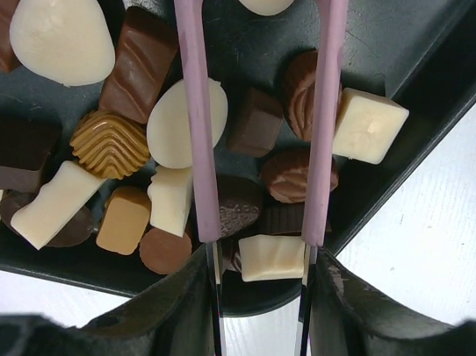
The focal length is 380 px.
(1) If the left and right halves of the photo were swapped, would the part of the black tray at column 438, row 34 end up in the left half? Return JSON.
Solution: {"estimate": "yes"}
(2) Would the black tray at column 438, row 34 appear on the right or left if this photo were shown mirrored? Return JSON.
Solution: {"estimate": "left"}
